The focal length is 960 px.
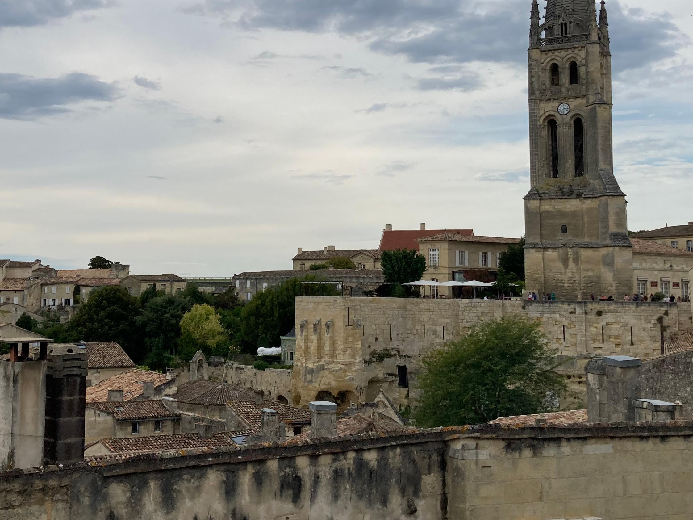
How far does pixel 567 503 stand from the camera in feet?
28.2

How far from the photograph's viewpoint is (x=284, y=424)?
31212 mm

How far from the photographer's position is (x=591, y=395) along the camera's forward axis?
56.3ft

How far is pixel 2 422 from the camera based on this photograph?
31.4 feet

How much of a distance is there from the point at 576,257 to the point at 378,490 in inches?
1947

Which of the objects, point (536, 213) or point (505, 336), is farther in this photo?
point (536, 213)

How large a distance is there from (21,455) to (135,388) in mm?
38793

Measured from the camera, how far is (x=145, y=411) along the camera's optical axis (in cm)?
3770

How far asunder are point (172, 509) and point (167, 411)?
105 feet

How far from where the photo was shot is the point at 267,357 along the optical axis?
230 feet

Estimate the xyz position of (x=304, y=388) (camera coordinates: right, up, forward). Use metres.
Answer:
(-2.52, -7.71, 58.40)

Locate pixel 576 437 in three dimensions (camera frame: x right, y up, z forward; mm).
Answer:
(2010, -1545, 8631)

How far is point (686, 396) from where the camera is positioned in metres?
28.0

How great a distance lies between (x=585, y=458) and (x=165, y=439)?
71.6ft

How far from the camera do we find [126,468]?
6881 mm

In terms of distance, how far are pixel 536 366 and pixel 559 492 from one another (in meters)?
37.9

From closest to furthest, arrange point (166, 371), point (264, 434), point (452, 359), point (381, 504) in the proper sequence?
point (381, 504), point (264, 434), point (452, 359), point (166, 371)

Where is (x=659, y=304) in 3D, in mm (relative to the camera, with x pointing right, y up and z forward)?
(16334, -2312, 51181)

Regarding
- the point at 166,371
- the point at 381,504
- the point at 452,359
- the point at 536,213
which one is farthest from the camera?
the point at 166,371

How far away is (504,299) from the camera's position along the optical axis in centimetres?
5756

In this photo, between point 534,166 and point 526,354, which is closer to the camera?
point 526,354

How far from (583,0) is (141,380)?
3536 centimetres

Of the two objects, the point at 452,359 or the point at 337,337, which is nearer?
the point at 452,359
